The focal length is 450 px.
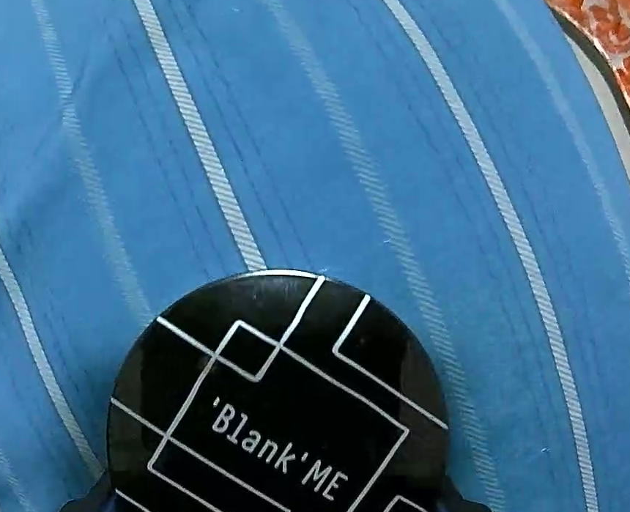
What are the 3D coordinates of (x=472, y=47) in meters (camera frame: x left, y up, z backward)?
(-0.049, 0.066, -0.124)

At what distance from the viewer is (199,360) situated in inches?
3.52

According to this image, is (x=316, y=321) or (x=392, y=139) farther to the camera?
(x=392, y=139)

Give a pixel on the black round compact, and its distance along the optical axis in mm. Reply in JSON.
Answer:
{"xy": [278, 436], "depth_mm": 89}

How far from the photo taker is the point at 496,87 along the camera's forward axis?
123mm

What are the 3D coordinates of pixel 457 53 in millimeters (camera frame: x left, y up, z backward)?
(-43, 62, -123)

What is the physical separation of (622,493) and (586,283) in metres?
0.076

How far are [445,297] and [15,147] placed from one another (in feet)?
0.433

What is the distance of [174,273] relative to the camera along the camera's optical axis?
11.3cm

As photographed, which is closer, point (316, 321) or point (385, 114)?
point (316, 321)

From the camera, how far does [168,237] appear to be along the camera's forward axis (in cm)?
11.4

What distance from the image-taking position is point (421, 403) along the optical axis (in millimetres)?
93

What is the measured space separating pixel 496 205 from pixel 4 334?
0.478ft

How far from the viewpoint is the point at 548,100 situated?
124mm

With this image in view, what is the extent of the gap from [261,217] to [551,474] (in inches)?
4.53

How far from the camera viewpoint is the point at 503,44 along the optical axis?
0.125 meters

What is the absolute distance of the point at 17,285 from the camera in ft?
0.363
